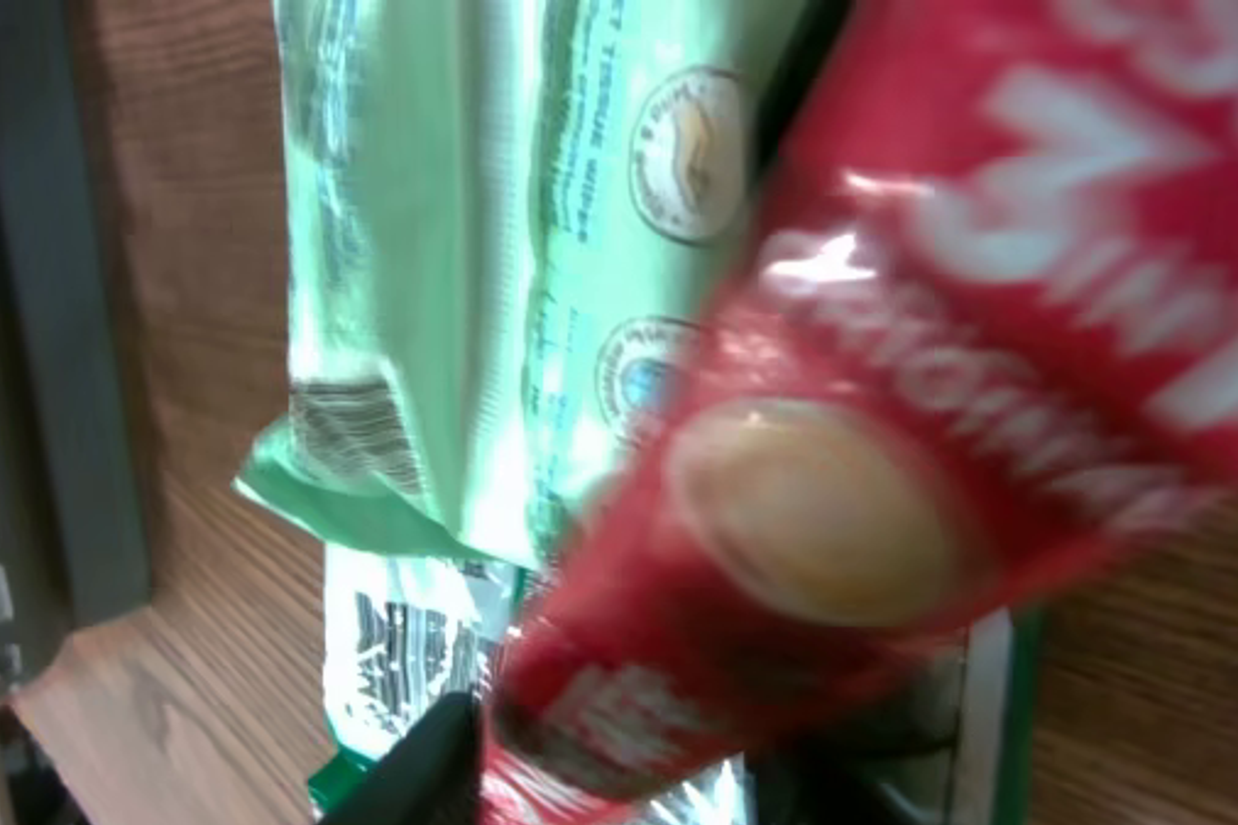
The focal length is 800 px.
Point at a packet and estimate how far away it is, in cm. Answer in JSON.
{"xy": [1058, 314], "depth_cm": 5.1}
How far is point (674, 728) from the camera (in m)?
0.080
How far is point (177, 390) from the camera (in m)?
0.250
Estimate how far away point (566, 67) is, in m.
0.065
